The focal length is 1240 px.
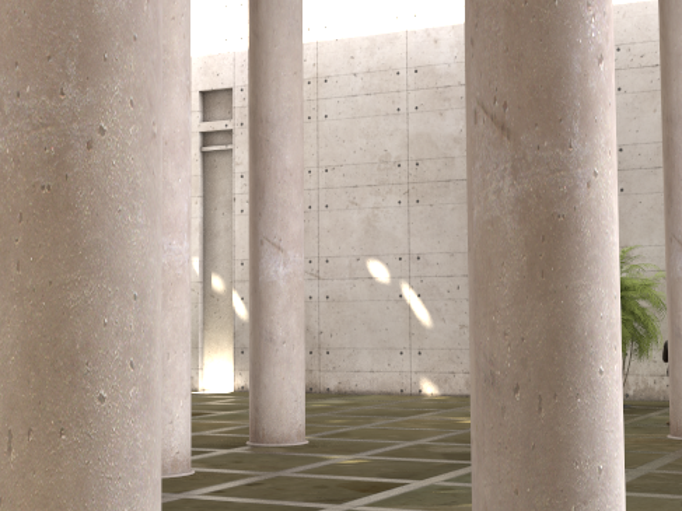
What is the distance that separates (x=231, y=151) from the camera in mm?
30419

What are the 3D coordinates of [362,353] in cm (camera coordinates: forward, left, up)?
(2828, -48, -222)

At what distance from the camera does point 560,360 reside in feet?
20.3

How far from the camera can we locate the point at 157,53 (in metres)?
5.00

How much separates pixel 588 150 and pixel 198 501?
7.19 metres

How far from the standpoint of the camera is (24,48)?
466cm

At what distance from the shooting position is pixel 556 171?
20.4 ft

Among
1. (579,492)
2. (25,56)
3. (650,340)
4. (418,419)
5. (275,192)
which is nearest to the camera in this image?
(25,56)

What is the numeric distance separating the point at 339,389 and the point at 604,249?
22.5m

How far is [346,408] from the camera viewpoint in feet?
79.6

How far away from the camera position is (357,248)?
28.4 m

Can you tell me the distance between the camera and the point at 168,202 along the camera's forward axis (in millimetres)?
14343

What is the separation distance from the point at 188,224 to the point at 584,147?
8.84m

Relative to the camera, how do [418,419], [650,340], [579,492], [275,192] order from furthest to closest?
[650,340] > [418,419] > [275,192] > [579,492]

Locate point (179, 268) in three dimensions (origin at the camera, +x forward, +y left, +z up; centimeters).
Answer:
(1440, 186, -14)

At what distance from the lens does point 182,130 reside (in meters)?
14.5

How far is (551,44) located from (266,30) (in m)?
11.9

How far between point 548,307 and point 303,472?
341 inches

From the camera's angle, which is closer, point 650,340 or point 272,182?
point 272,182

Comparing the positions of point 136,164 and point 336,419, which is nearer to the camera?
point 136,164

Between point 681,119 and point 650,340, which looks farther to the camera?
point 650,340

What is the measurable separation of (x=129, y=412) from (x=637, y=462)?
36.9 feet

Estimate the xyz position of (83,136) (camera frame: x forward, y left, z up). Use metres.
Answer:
(4.68, 0.97, 0.45)
